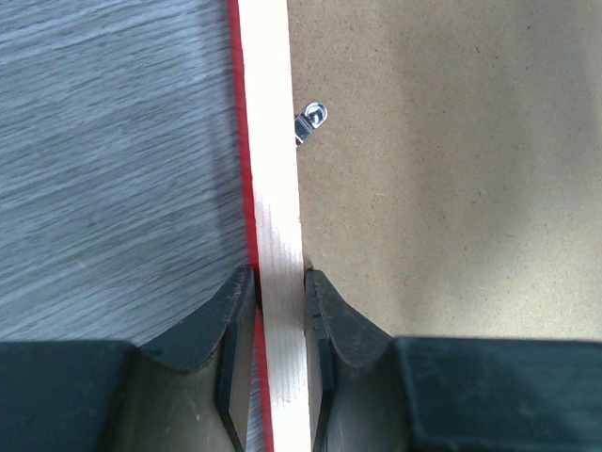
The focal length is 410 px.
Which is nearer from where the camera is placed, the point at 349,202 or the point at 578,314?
the point at 349,202

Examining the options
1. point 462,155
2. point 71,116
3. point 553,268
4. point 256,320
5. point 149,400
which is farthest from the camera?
point 553,268

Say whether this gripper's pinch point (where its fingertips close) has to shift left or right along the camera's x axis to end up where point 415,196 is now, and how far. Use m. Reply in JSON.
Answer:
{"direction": "right", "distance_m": 0.054}

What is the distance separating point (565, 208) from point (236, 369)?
0.17 m

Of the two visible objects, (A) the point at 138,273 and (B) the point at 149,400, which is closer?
(B) the point at 149,400

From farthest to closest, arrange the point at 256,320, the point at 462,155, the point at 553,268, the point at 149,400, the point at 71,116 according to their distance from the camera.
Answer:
the point at 553,268, the point at 462,155, the point at 256,320, the point at 71,116, the point at 149,400

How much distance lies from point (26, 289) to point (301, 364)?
97 mm

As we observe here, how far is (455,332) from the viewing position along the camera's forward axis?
0.18 metres

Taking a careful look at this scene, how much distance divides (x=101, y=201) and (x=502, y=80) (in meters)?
0.16

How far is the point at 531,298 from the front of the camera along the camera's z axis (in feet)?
0.62

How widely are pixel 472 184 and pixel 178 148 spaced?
11.7 cm

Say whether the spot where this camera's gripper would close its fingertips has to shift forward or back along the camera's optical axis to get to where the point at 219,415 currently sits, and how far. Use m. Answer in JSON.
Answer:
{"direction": "back", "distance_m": 0.071}

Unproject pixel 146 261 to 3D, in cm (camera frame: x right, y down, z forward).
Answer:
(-5.4, 1.2, 13.9)

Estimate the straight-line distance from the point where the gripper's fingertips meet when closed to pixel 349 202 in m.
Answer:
0.04

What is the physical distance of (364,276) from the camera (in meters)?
0.16

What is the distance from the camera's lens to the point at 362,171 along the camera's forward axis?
0.511 ft

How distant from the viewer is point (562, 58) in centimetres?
17.6

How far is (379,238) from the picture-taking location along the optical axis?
161 millimetres

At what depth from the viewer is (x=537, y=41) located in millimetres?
171

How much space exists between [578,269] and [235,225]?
0.534 feet

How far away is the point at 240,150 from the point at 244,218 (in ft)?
0.08

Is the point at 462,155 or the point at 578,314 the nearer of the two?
the point at 462,155

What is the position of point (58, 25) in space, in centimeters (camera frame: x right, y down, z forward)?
(-7.4, -6.1, 12.1)

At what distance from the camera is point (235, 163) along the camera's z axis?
0.14 m

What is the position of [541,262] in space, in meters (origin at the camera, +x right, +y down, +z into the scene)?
(0.108, 0.016, 0.187)

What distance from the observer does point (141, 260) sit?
0.14 meters

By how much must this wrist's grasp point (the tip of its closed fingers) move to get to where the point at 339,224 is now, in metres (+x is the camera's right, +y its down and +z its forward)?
(0.023, -0.019, 0.007)
